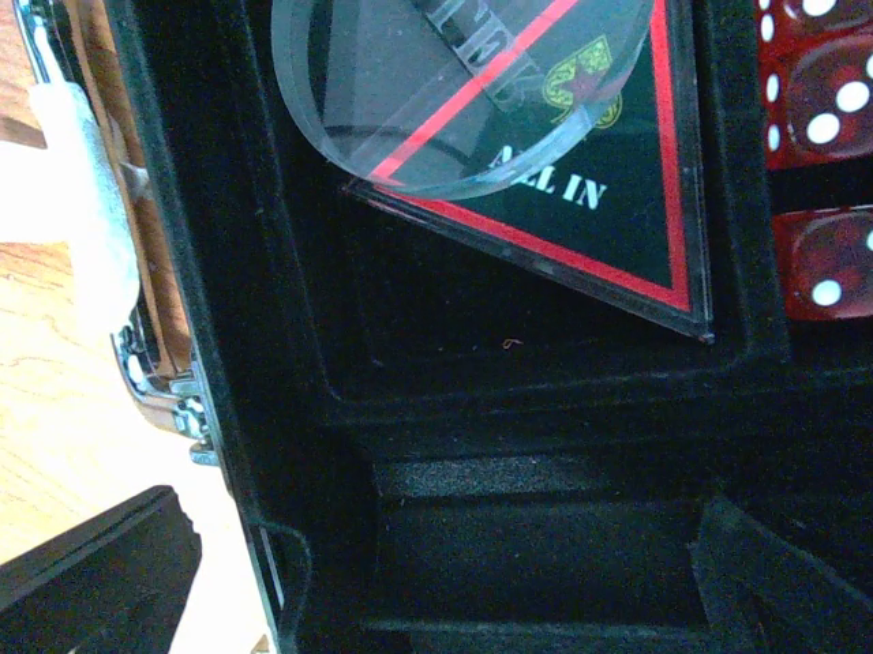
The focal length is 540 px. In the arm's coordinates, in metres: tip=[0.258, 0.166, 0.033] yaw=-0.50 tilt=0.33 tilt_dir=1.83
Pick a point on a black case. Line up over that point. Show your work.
Black case: at (446, 493)
Spot straight below the gripper: (463, 469)
Offset right in the image ≈ -0.003 m
Offset up in the image ≈ -0.006 m
Image right, in the arm's axes = (cos(yaw), sin(yaw)) = (cos(-0.50), sin(-0.50)) = (0.878, -0.479)
Image up, in the arm's axes = (-sin(yaw), cos(yaw)) = (0.479, 0.878)
Move = offset right * image right + offset up * image up = -0.003 * (0.878, -0.479) + (-0.006) * (0.479, 0.878) = (-0.006, -0.004) m
Goal = tip + move = (0.258, 0.166) + (-0.006, -0.004) = (0.252, 0.162) m
Distance to move = sqrt((-0.006)^2 + (-0.004)^2) = 0.007 m
Already lined up (within 0.02 m)? 0.007 < 0.02, so yes
